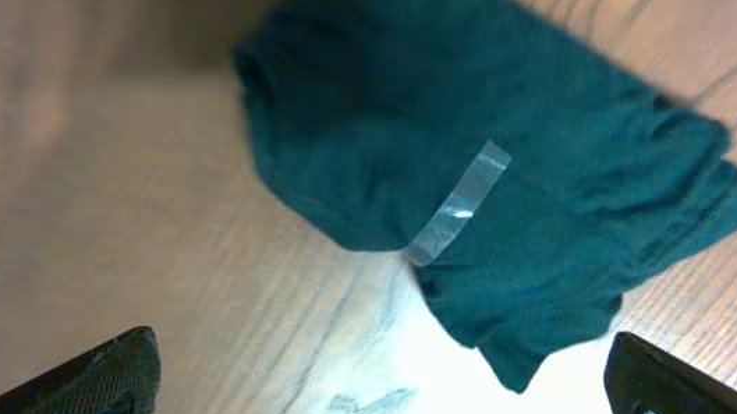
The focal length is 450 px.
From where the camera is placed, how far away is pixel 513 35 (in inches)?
7.79

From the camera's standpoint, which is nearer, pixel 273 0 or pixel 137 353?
pixel 137 353

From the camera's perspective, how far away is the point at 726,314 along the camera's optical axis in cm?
23.4

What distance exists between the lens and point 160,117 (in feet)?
0.672

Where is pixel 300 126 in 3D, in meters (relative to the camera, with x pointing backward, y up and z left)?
(-0.176, 0.031, 0.026)

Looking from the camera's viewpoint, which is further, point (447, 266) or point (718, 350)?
point (718, 350)

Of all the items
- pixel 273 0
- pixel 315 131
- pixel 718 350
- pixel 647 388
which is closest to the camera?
pixel 647 388

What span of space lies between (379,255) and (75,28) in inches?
6.62

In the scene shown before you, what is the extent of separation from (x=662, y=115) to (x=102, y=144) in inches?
9.92

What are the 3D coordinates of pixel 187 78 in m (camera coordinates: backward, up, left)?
(-0.203, 0.057, 0.081)

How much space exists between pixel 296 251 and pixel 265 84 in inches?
3.14

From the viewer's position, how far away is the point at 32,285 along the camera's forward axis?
214 millimetres

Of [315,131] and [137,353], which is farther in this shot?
[315,131]

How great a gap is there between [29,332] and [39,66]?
12.3 cm

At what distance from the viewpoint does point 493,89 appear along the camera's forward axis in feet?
0.622

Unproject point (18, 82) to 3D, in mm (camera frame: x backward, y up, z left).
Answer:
(-200, 54, 153)

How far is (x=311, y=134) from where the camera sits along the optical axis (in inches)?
6.92

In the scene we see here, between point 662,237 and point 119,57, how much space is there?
0.254 m

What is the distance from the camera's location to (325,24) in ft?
0.618

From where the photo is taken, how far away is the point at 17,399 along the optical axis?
6.3cm

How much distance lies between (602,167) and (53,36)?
0.244m

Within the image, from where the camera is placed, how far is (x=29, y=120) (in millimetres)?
203

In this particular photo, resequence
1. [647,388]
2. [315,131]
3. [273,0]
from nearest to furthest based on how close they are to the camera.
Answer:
[647,388], [315,131], [273,0]
